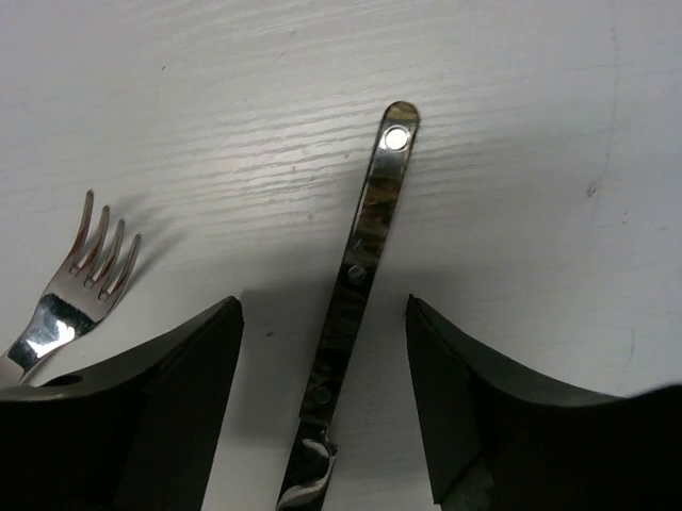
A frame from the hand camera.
(1) Estimate the camera's range to the silver fork at [91, 256].
(A) 15.0 cm (B) 53.7 cm (C) 28.3 cm
Solution: A
(2) please estimate depth for the slim dark-handled metal knife at [369, 240]
(A) 14.3 cm (B) 23.2 cm
Solution: A
(3) What's the camera depth reading for the white counter at [532, 160]?
(A) 14.1 cm (B) 7.2 cm (C) 1.9 cm (D) 3.7 cm
Solution: A
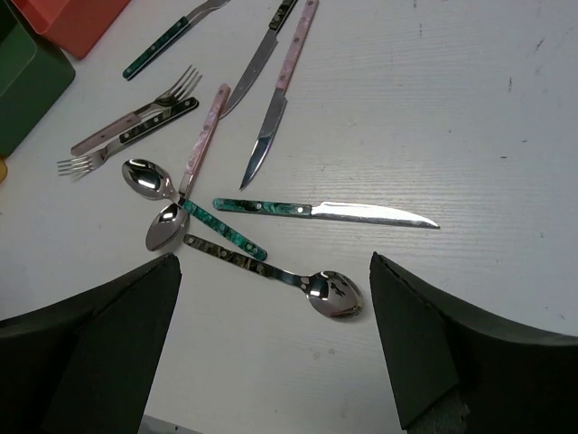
(4) Estimate the camera's range to the dark-handled spoon at [297, 282].
(A) 35.3 cm (B) 16.8 cm
Solution: A
(5) please estimate depth for the teal-handled knife at [306, 212]
(A) 36.0 cm (B) 78.0 cm
Solution: A
(6) What's the camera depth reading for the point at [504, 374]?
(A) 4.0 cm (B) 5.7 cm
Solution: B
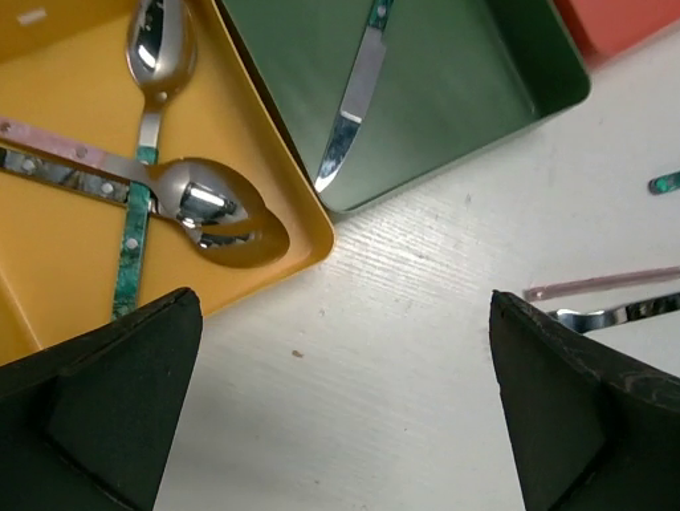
(7) Estimate the camera's range to the dark green tray at [464, 55].
(A) 141.4 cm (B) 282.3 cm (C) 35.5 cm (D) 70.9 cm
Solution: C
(8) please estimate depth for the yellow-orange tray at [27, 266]
(A) 46.6 cm (B) 30.8 cm
Solution: B
(9) What's the camera depth reading for the point at [393, 226]?
(A) 34.2 cm (B) 88.6 cm (C) 55.1 cm
Solution: A
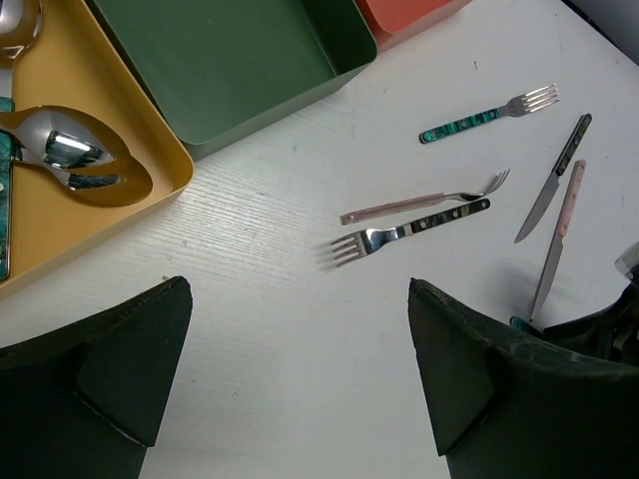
(10) Estimate the camera's range to the point at [401, 88].
(A) 39.9 cm (B) 27.5 cm
Solution: A
(11) please estimate depth for the green tray at [229, 60]
(A) 32.3 cm (B) 70.1 cm
Solution: A
(12) What's the camera depth reading for the yellow tray at [60, 229]?
(A) 48.6 cm (B) 26.4 cm
Solution: B
